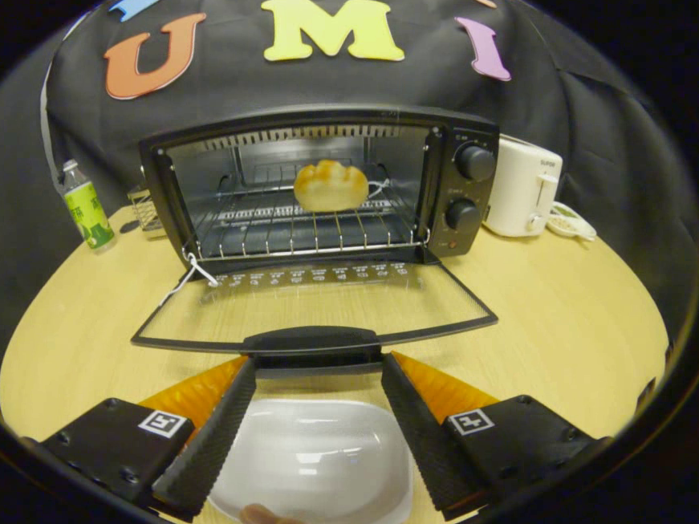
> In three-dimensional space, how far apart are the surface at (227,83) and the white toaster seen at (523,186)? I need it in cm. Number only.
63.3
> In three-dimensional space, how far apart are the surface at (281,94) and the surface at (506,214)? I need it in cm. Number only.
53.6
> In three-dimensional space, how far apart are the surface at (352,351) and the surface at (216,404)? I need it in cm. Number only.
8.2
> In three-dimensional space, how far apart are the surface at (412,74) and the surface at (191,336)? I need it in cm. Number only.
74.3
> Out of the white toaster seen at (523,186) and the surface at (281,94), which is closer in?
white toaster seen at (523,186)
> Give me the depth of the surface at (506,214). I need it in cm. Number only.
32.6
